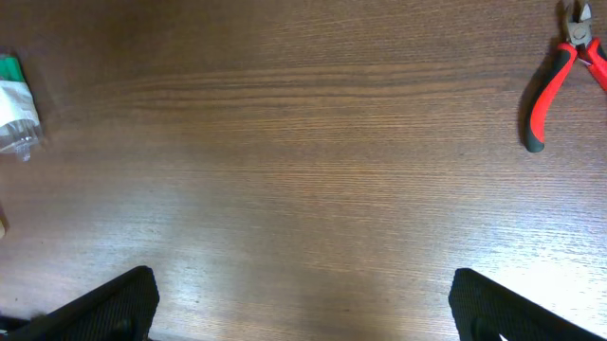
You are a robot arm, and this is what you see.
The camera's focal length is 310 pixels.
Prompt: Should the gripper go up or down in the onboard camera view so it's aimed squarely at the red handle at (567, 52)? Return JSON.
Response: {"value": "up"}

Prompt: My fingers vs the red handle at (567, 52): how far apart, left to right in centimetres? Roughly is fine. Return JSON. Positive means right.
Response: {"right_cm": 20}

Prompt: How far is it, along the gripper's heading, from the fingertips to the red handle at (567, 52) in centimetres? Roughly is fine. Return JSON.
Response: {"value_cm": 18}

